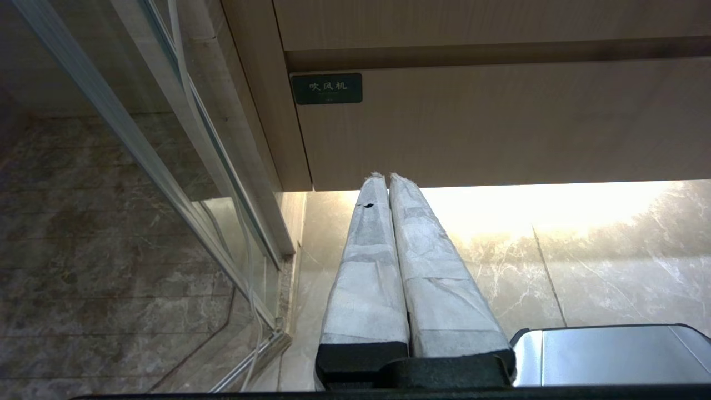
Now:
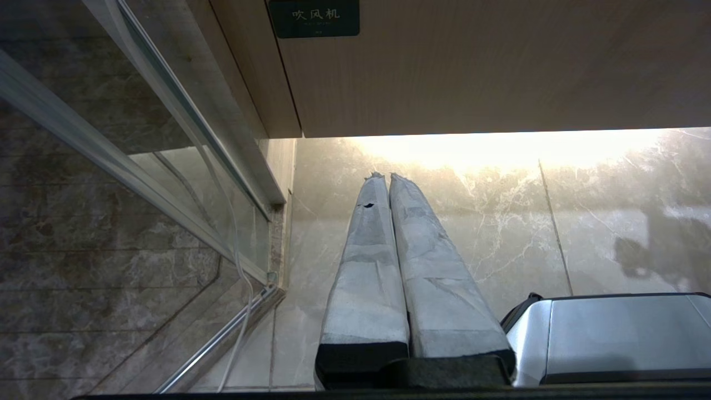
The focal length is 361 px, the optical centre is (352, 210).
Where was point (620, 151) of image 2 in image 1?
[602, 207]
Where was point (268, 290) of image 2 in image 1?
[275, 334]
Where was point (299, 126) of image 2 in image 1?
[310, 180]
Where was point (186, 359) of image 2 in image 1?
out of view
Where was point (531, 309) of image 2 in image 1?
[523, 339]
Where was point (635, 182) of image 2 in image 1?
[620, 235]
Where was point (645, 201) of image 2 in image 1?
[632, 253]
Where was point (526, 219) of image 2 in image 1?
[521, 269]
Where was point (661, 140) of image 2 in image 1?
[642, 199]
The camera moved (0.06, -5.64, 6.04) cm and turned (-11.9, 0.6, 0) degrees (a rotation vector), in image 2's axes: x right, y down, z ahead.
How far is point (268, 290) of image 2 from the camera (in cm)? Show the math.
Match in image 1: (275, 334)
Lens distortion: small
Corrected for the turn = (275, 334) rotated by (11.9, -0.6, 0) degrees = (275, 255)
Parallax in y = 255 − 290 = -35 px
Pixels from centre = 255 − 210 = 45 px
Depth = (focal length × move down − pixels from centre × move ahead) / parallax = (361 × (-5.64) − 45 × 6.04) / (-35) = (-2036.04 − 271.8) / (-35) = -2307.84 / (-35) = 65.9 cm
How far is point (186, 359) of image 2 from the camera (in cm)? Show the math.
Match in image 1: out of view, so can't triangulate
Estimated depth ≈ 63.4 cm
